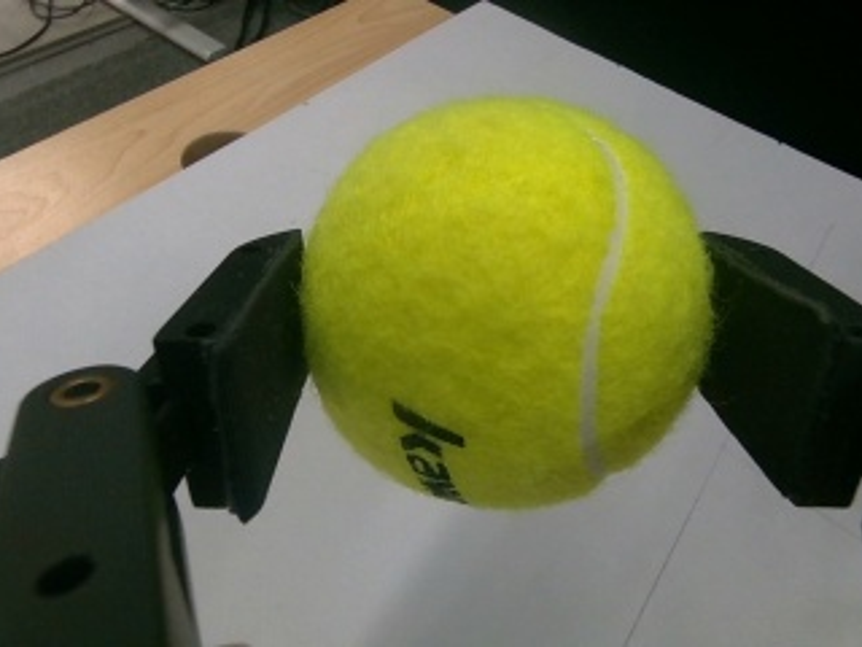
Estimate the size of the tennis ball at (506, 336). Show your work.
Real size ≈ 6.4 cm
Endpoints: (506, 98), (506, 505)
Size in pixels = 505 - 98 = 407 px
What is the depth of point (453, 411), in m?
0.086
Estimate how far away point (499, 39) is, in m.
0.440
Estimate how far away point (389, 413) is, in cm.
9.1
